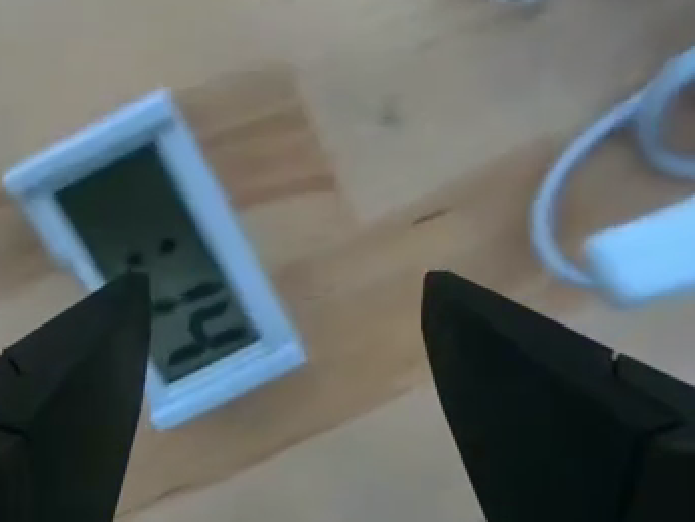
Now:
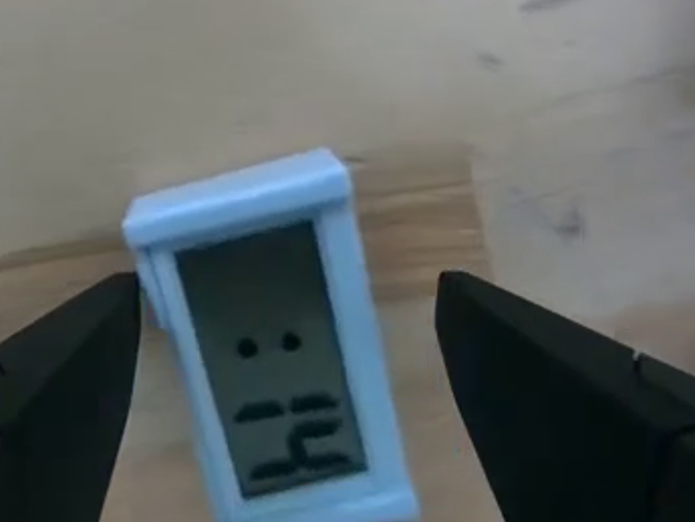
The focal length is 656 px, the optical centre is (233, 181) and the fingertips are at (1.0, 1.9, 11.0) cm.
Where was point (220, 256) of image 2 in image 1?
[90, 188]
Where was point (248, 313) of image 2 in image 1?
[127, 230]
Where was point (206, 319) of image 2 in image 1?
[95, 242]
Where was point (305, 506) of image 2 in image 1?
[216, 376]
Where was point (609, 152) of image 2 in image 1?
[407, 49]
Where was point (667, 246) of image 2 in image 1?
[474, 119]
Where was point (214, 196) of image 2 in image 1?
[70, 140]
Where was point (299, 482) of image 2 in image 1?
[210, 360]
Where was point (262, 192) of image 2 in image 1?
[107, 128]
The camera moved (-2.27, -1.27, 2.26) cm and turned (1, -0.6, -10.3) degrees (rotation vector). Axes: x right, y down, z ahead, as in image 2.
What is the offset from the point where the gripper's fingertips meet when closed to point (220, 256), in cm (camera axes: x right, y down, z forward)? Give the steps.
Same point in image 1: (90, 188)
Lens distortion: small
With the camera's turn undone = (90, 188) rotated by (-1, 0.6, 10.3) degrees = (97, 174)
Shift in x = 97 - 220 = -123 px
Pixels from centre = 97 - 233 = -136 px
Depth = (focal length * move right - pixels from centre * move ahead) / shift = (656 * (-2.27) - (-136) * 2.26) / (-123) = (-1489.12 - (-307.36)) / (-123) = -1181.76 / (-123) = 9.6 cm
Right of the camera = (x - centre x) * depth / focal length = (220 - 233) * 9.6 / 656 = -0.2 cm
Down from the camera = (y - centre y) * depth / focal length = (256 - 181) * 9.6 / 656 = 1.1 cm
Offset = (right, down, depth) - fingertips = (-0.2, 1.1, 9.6) - (1.0, 1.9, 11.0) = (-1.2, -0.8, -1.4) cm
Between the fingers? maybe
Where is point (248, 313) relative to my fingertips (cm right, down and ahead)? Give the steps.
Same point in image 1: (127, 230)
Lens distortion: small
With the camera's turn undone = (127, 230) rotated by (-1, 0.6, 10.3) degrees = (126, 222)
Shift in x = 126 - 248 = -122 px
Pixels from centre = 126 - 233 = -107 px
Depth = (focal length * move right - pixels from centre * move ahead) / shift = (656 * (-2.27) - (-107) * 2.26) / (-122) = (-1489.12 - (-241.82)) / (-122) = -1247.3 / (-122) = 10.2 cm
Right of the camera = (x - centre x) * depth / focal length = (248 - 233) * 10.2 / 656 = 0.2 cm
Down from the camera = (y - centre y) * depth / focal length = (313 - 181) * 10.2 / 656 = 2.1 cm
Offset = (right, down, depth) - fingertips = (0.2, 2.1, 10.2) - (1.0, 1.9, 11.0) = (-0.8, 0.2, -0.8) cm
Between the fingers? yes
